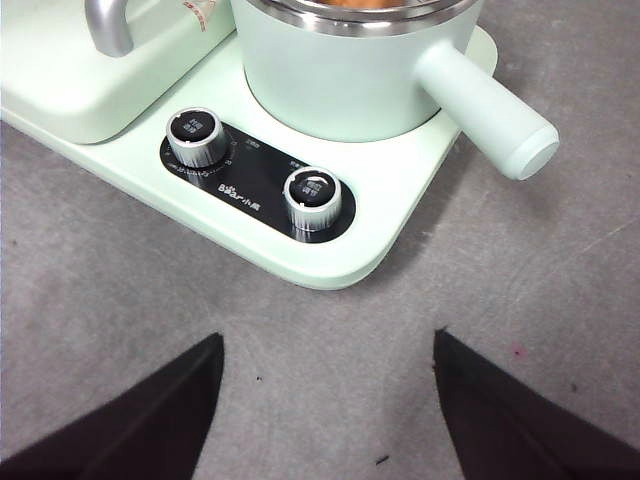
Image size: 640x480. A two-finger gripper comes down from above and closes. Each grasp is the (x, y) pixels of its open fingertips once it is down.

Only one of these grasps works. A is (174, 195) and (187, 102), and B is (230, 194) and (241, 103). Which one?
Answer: A

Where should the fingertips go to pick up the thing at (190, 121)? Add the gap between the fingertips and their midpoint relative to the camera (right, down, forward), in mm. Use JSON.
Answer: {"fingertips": [[200, 102], [202, 195]], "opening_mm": 77, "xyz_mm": [-80, -59, 286]}

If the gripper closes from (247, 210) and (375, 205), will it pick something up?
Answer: Yes

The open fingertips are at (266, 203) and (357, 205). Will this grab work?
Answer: Yes

